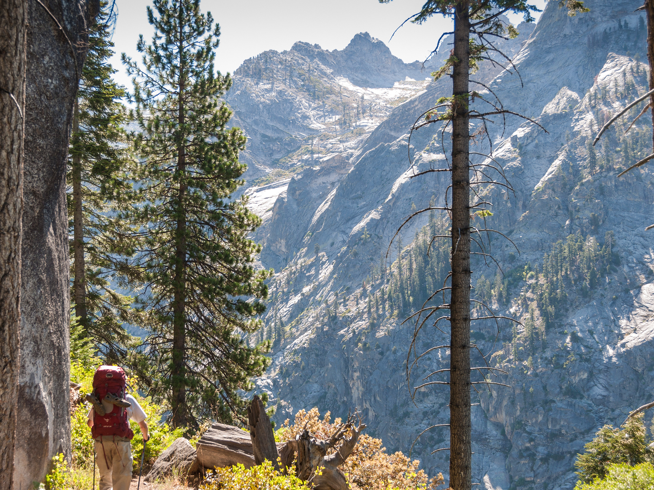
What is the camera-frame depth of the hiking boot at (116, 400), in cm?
506.2
